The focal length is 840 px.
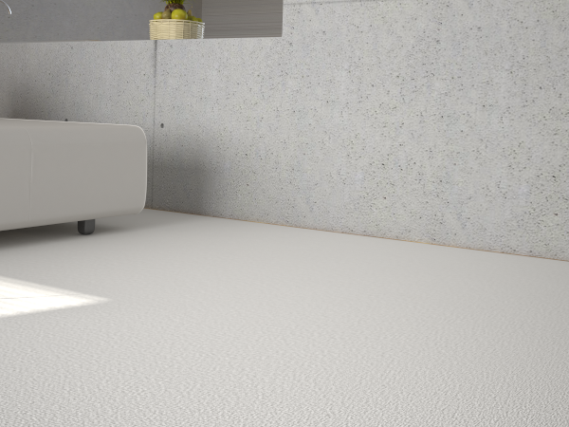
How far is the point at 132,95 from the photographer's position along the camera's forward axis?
17.0 feet

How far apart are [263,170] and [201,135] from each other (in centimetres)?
48

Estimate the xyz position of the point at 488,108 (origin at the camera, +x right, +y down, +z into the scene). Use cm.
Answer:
(94, -48, 379)

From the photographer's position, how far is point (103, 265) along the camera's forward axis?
340 centimetres

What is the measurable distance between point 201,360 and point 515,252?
2.03 meters

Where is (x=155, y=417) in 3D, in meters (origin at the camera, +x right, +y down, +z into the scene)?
(-0.26, 0.41, 1.81)

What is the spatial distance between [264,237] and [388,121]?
2.73 ft

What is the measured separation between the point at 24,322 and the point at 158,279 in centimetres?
67

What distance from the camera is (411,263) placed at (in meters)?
3.53

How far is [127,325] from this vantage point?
252 cm

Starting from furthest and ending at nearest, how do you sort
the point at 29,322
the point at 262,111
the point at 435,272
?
the point at 262,111
the point at 435,272
the point at 29,322

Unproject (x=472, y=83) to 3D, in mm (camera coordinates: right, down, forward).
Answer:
(877, -604, 3821)

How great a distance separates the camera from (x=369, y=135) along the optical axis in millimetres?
4187

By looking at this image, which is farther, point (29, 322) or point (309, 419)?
point (29, 322)

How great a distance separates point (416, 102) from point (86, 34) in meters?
5.72

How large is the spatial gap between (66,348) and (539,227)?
222cm

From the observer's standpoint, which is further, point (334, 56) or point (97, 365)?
point (334, 56)

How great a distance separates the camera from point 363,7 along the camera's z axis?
413 centimetres

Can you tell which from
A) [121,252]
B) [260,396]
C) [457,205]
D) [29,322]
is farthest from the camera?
[457,205]

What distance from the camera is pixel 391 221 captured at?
164 inches

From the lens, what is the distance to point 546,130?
3.63 metres

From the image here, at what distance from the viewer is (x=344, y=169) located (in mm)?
4295

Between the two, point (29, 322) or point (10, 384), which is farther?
point (29, 322)
